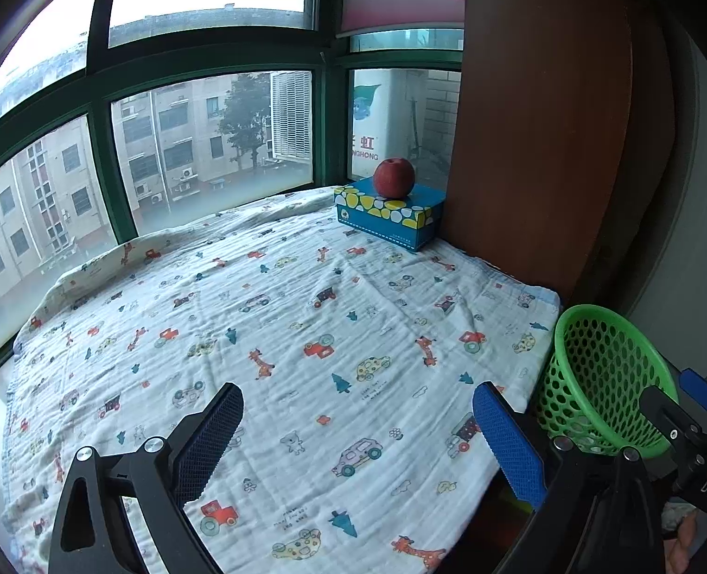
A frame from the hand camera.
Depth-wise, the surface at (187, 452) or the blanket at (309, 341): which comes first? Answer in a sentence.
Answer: The surface at (187, 452) sits closer.
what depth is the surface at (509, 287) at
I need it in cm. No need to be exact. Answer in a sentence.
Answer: The depth is 45cm.
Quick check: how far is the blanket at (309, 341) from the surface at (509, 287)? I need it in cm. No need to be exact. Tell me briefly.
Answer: Just about 35cm.
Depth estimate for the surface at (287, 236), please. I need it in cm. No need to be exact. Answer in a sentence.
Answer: The depth is 61cm.
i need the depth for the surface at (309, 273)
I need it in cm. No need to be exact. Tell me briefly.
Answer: 50cm, roughly.
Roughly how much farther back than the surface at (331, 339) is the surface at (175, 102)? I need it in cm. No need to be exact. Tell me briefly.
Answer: 8cm farther.
